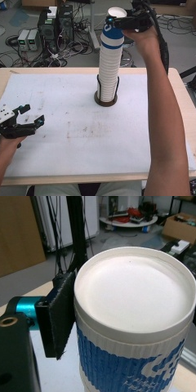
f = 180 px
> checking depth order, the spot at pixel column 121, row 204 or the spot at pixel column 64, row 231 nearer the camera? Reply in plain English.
That's the spot at pixel column 64, row 231.
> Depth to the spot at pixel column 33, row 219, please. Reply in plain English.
The camera is 1.80 m from the spot at pixel column 33, row 219.
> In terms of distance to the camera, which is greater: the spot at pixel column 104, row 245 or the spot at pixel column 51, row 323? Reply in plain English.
The spot at pixel column 104, row 245 is the farther one.
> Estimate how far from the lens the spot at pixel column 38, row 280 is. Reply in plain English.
It's about 1.85 m away.
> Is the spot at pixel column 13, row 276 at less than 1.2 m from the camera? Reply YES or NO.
NO
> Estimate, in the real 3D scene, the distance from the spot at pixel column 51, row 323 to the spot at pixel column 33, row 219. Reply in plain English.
It comes to 1.97 m.
